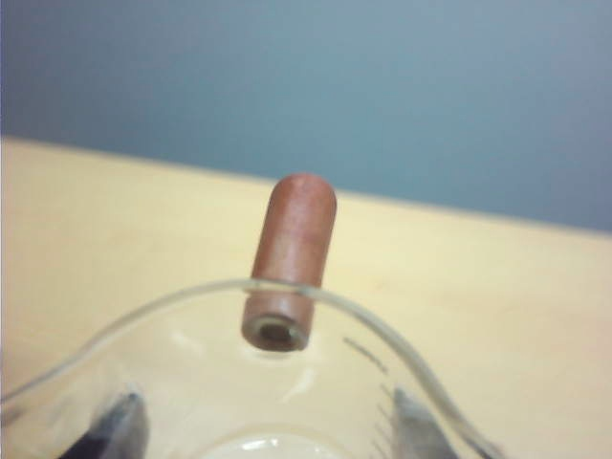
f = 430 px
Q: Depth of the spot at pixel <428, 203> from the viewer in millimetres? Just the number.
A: 613
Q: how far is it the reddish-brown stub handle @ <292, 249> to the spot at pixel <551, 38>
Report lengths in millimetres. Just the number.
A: 508
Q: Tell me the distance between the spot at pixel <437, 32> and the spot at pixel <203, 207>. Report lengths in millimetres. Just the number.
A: 361
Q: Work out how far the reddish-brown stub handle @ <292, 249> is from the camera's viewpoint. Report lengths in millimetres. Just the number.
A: 99
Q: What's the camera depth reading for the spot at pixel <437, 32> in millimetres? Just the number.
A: 495
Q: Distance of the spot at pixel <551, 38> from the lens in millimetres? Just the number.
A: 476
